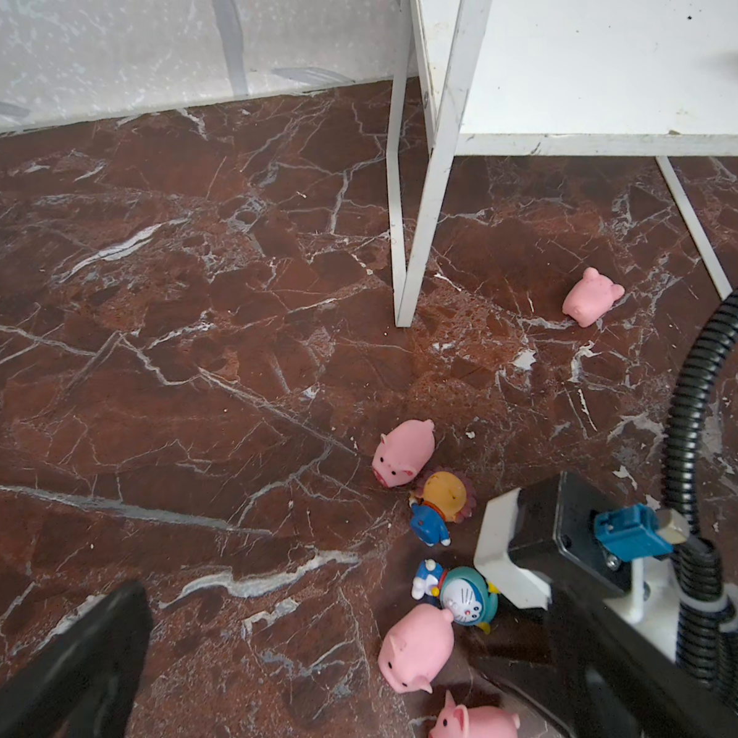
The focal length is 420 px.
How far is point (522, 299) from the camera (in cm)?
36.1
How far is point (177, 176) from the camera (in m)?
0.428
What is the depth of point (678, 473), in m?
0.140
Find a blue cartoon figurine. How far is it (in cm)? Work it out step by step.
Pixel: (463, 592)
Edge pixels: (413, 578), (497, 606)
Size in the image = sqrt((497 - 413)^2 + (606 - 578)^2) = 89 px
True size ≈ 4.9 cm
Distance from the camera = focal length * true size / size in the image = 420 * 4.9 / 89 = 23.1 cm
